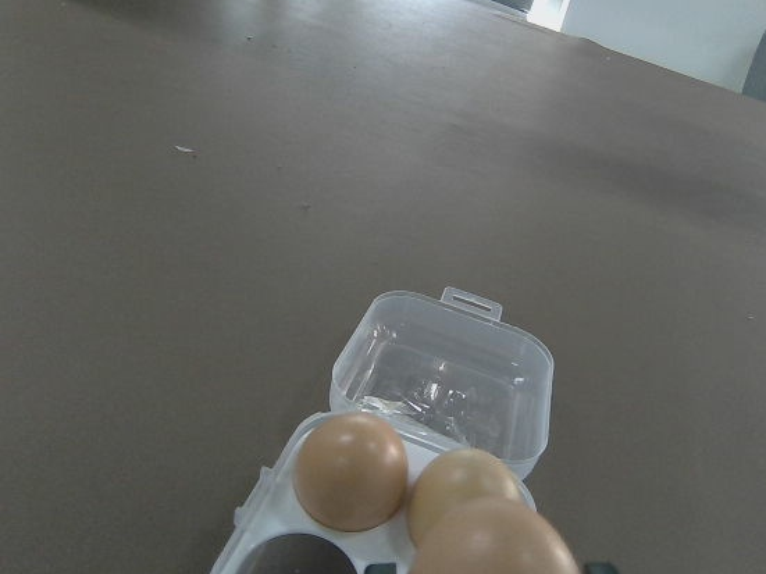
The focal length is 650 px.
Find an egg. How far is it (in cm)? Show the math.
Pixel: (351, 470)
Edge pixels: (350, 413), (350, 531)
Size in the image = 531 - 413 = 118 px
Actual size ~ 4.1 cm
Depth = focal length * actual size / size in the image = 650 * 4.1 / 118 = 22.6 cm
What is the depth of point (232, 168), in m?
0.474
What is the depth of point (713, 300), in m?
0.497
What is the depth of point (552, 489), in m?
0.309
